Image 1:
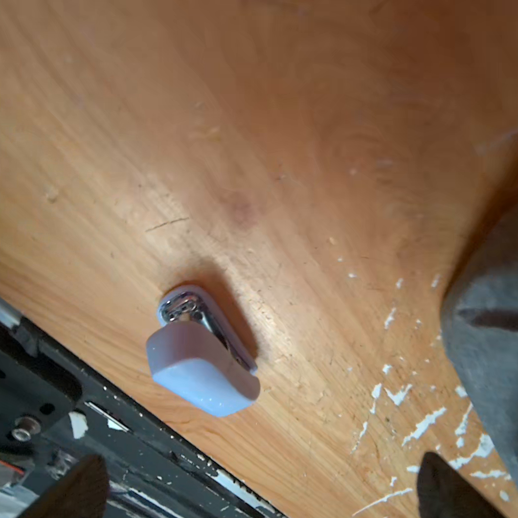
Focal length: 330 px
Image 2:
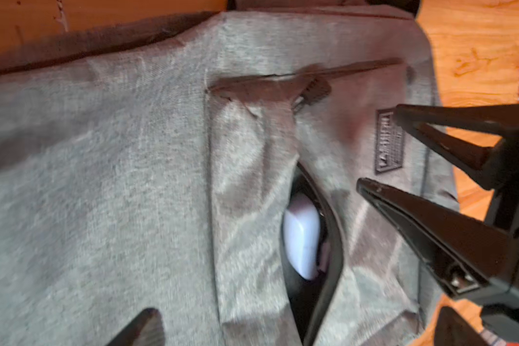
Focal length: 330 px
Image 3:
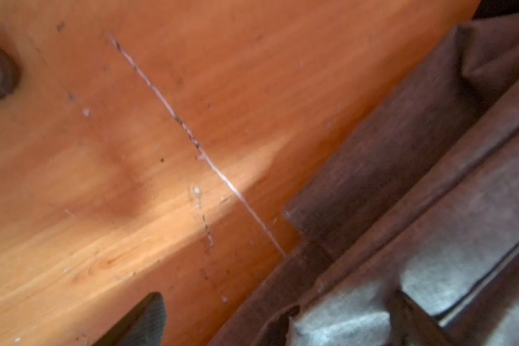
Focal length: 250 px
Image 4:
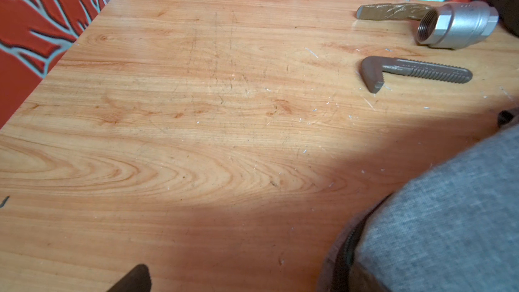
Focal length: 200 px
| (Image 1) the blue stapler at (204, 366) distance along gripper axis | 43 mm. |
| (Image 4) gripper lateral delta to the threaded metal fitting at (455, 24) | Right by 254 mm. |
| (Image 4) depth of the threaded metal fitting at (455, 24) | 242 mm. |
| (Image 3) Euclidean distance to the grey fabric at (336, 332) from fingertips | 34 mm. |
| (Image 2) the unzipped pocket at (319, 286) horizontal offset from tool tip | Right by 20 mm. |
